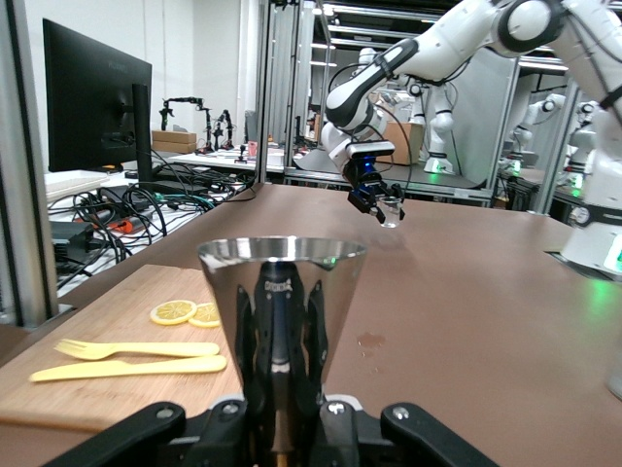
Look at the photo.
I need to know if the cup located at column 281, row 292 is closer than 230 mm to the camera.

yes

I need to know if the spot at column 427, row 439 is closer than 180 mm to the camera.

yes

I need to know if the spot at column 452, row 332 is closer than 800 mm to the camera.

yes

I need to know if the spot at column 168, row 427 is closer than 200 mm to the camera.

yes

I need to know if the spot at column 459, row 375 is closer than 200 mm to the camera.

no

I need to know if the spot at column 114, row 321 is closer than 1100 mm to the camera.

yes

